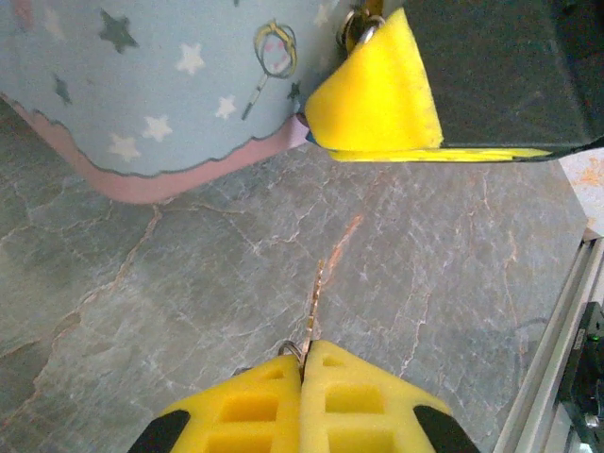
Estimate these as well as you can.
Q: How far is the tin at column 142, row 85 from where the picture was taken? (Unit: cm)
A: The tin at column 142, row 85 sits about 7.9 centimetres away.
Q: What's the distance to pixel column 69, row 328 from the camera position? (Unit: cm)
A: Roughly 13.2 centimetres.
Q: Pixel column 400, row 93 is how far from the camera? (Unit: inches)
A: I'd estimate 3.7 inches.
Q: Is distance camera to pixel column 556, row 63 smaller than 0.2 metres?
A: yes
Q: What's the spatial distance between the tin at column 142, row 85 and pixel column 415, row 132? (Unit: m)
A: About 0.065 metres apart.
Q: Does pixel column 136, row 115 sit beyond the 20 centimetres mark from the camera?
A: no
